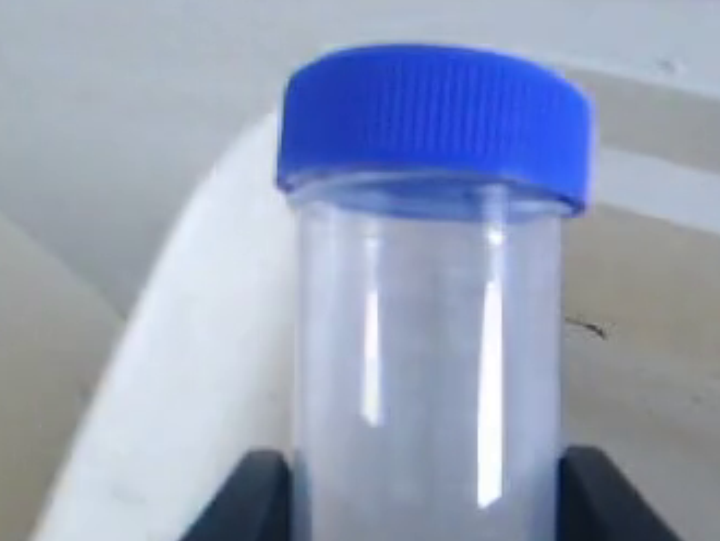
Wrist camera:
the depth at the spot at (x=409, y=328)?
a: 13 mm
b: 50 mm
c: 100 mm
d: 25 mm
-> c
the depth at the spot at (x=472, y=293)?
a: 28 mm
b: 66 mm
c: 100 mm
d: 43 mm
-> c
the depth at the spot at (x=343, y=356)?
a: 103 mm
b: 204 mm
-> a
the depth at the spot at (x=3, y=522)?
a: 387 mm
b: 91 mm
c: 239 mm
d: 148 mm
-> c
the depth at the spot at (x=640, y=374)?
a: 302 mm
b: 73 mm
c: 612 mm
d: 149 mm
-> a
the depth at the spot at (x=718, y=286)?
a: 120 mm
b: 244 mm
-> b
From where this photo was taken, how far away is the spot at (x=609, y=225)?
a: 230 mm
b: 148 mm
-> a
